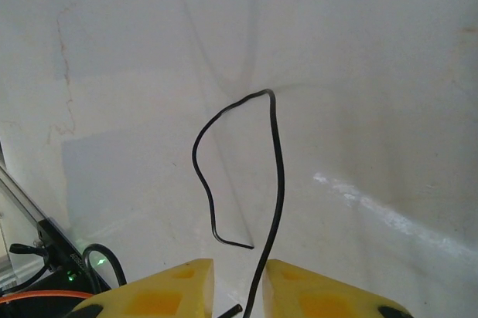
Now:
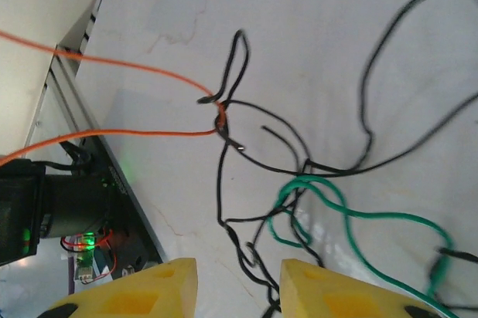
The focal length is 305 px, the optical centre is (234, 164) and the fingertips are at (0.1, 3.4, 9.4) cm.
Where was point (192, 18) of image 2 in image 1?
[66, 107]
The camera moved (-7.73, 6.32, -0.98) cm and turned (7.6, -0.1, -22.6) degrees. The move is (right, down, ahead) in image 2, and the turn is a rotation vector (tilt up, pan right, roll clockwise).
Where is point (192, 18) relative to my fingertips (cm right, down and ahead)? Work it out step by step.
Match in image 1: (66, 107)
Lens distortion: small
Without the rotation = (66, 107) rotated by (-7.6, 0.1, 22.6) degrees = (98, 89)
Parallax in x = 98 - 192 = -94 px
Pixels from centre = 98 - 234 = -136 px
Depth = (focal length × move right - pixels from centre × move ahead) / parallax = (305 × (-7.73) - (-136) × (-0.98)) / (-94) = (-2357.65 - 133.28) / (-94) = -2490.93 / (-94) = 26.5 cm
Right of the camera = (x - centre x) × depth / focal length = (192 - 234) × 26.5 / 305 = -3.6 cm
Down from the camera = (y - centre y) × depth / focal length = (18 - 164) × 26.5 / 305 = -12.7 cm
From the fingertips = (right, down, depth) - fingertips = (-3.6, -12.7, 26.5) - (0.1, 3.4, 9.4) = (-3.7, -16.1, 17.1) cm
Would closing now pinch that exact spot? no
